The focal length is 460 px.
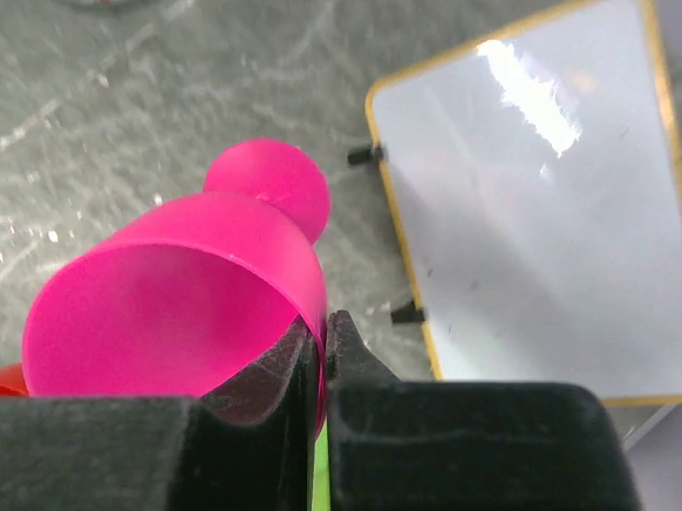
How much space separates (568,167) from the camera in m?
0.337

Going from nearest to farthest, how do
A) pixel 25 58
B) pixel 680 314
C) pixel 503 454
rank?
pixel 503 454 < pixel 680 314 < pixel 25 58

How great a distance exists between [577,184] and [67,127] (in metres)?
0.419

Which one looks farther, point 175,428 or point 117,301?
point 117,301

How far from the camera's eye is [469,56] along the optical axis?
351mm

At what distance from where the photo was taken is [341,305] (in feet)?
1.408

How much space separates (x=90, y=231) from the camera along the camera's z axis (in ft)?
1.322

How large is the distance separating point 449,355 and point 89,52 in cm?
41.0

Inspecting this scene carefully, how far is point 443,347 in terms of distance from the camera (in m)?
0.409

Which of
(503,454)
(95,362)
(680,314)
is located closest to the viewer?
(503,454)

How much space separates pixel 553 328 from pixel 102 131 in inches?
16.29

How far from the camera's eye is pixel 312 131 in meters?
0.420

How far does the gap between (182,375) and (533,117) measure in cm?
30.3

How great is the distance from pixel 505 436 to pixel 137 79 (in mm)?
447

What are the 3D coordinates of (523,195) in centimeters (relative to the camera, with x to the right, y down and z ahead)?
(14.1, -4.7, 35.5)

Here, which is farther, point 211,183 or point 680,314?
point 680,314

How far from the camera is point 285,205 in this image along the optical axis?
0.876ft

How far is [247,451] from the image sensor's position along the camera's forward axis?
0.117 ft

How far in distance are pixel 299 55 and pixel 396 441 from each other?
1.413 feet

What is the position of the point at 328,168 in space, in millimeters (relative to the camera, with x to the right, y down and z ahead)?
(-11, -80, 423)

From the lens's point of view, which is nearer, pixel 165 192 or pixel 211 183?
pixel 211 183

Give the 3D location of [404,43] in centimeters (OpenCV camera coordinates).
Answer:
(5.9, -19.5, 42.6)

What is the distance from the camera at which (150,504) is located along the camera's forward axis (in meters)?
0.029
